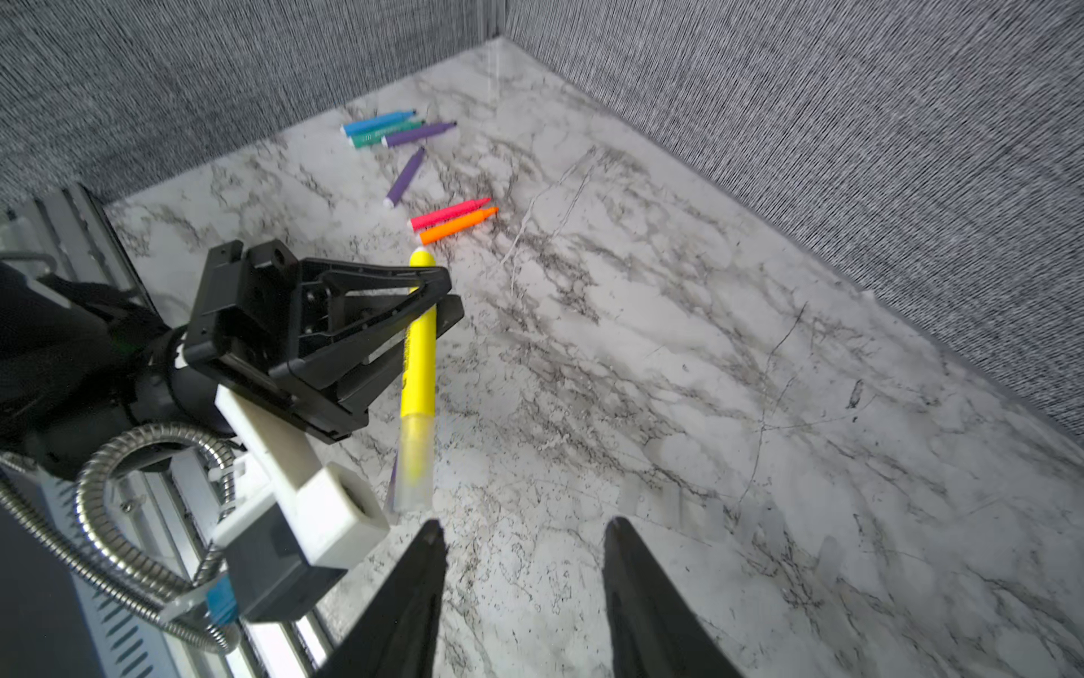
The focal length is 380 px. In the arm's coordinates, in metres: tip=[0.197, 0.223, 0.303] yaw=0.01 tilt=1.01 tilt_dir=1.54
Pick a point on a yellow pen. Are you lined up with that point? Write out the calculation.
Yellow pen: at (419, 356)
Spot straight below the gripper: (504, 566)
Gap right in the image ≈ -0.051 m
Gap up in the image ≈ 0.080 m
Image right, in the arm's axes = (cos(yaw), sin(yaw)) = (cos(0.01), sin(0.01)) = (1.000, 0.010)
Image up, in the arm's axes = (-sin(yaw), cos(yaw)) = (-0.010, 1.000)
Move = gap right × image right + gap up × image up = -0.051 × (1.000, 0.010) + 0.080 × (-0.010, 1.000) = (-0.052, 0.079) m
Target = tip + move = (0.197, 0.223) + (-0.052, 0.079) = (0.145, 0.302) m
Distance to move = √((-0.052)² + 0.079²) = 0.095 m
Lined up (within 0.02 m)? 0.095 ≥ 0.02, so no
